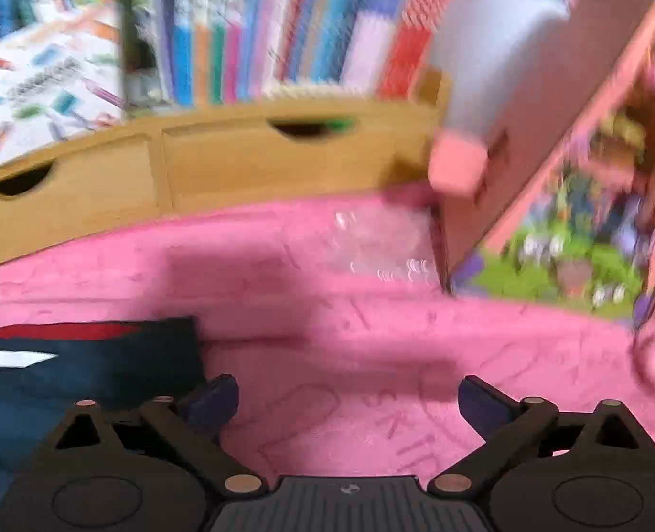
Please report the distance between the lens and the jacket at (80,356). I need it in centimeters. Estimated at 15.5 centimeters.
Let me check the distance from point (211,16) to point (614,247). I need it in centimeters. I'd say 30.8 centimeters.
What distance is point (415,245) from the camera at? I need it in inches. Roughly 9.7 inches.
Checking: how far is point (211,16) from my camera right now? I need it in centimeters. Its depth is about 19.8 centimeters.
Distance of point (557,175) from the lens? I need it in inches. Roughly 6.3 inches.
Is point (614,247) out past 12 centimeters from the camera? yes
